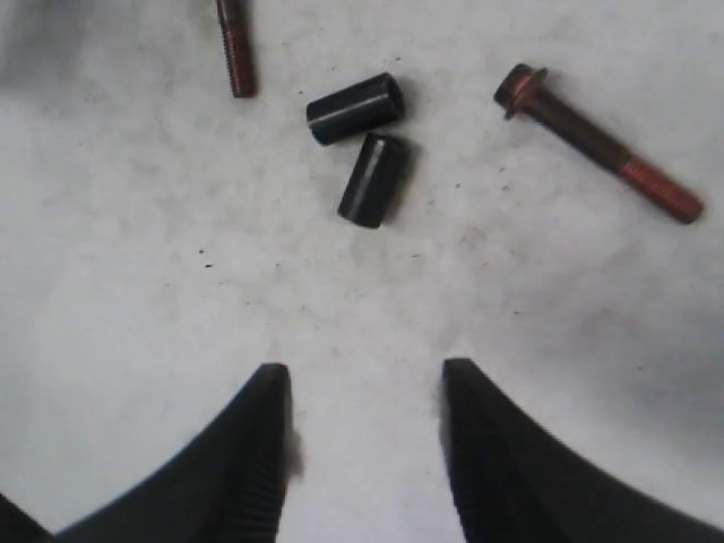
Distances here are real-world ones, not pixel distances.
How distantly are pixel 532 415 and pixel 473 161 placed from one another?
0.325 feet

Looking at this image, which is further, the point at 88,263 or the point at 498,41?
the point at 88,263

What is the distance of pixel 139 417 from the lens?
28.6 cm

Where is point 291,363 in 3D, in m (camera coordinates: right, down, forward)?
(-0.032, 0.052, 0.248)

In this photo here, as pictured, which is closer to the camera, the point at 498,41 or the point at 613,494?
the point at 613,494

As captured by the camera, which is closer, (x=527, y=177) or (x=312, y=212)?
(x=527, y=177)

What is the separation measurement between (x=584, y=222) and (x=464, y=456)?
122 millimetres

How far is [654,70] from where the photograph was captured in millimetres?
181

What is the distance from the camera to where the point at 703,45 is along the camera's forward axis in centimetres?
17.6

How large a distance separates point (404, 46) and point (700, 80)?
100 millimetres

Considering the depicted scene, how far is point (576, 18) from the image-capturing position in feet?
0.615

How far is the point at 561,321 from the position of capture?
0.203 m

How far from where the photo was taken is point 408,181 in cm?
21.6

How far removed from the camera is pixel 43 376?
1.007 ft

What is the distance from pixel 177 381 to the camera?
27.3 centimetres

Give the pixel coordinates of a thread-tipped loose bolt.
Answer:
(594, 140)

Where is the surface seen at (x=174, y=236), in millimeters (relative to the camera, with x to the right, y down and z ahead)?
(-88, -5, 261)

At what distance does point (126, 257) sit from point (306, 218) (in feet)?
0.331
